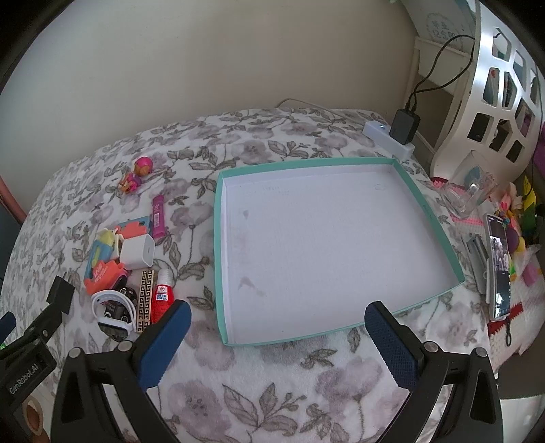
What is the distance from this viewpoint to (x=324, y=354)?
0.186 m

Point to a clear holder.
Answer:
(472, 194)

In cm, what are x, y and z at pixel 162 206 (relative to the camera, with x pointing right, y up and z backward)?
(-17.9, 5.3, -29.4)

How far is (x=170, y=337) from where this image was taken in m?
0.079

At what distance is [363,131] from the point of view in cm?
39.4

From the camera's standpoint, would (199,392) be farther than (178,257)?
No

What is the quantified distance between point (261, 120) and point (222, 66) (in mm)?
202

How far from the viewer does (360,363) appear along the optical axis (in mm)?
177

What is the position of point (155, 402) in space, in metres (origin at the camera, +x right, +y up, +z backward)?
(-0.135, -0.181, -0.152)

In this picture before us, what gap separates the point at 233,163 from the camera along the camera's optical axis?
34.6 cm

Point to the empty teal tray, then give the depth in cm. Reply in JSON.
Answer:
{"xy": [429, 211], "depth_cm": 24.7}

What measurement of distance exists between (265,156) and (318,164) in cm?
10.4

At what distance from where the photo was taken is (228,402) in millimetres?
160

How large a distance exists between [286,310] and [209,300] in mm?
87

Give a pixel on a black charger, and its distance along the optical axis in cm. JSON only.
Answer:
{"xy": [403, 127], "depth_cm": 30.8}

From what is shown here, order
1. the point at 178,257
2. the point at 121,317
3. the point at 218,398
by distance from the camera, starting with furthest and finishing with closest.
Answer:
the point at 178,257 > the point at 121,317 > the point at 218,398

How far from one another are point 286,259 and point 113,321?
211mm

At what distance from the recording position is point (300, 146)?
36.2cm

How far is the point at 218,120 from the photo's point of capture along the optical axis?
0.449 meters

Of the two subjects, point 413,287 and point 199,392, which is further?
point 413,287

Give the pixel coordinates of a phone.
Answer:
(499, 262)
